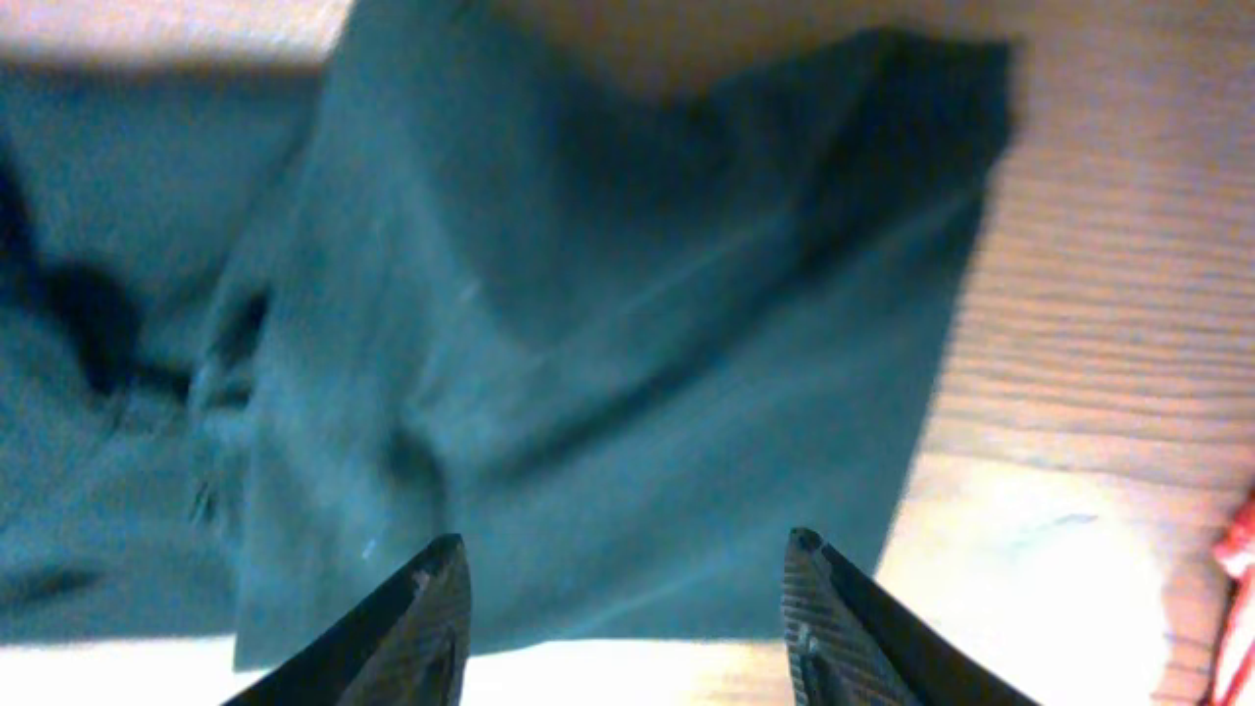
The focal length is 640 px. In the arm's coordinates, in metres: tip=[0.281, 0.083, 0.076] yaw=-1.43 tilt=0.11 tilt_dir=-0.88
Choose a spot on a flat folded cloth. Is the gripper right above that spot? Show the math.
Flat folded cloth: at (628, 332)
Where the gripper would land: (592, 359)
Offset right in the picture: about 0.009 m
Offset up in the picture: about 0.009 m
Picture right, in the arm's axes = (cos(yaw), sin(yaw)) = (cos(-1.43), sin(-1.43)) = (0.140, -0.990)
Picture up, in the arm's axes = (-sin(yaw), cos(yaw)) = (0.990, 0.140)
Move = offset right * picture right + offset up * picture up = 0.009 * (0.140, -0.990) + 0.009 * (0.990, 0.140) = (0.010, -0.008) m
Goal = tip + move = (0.281, 0.083) + (0.010, -0.008) = (0.291, 0.075) m
Length of the move = sqrt(0.010^2 + (-0.008)^2) = 0.013 m
Lined up (within 0.02 m)? 0.013 < 0.02, so yes
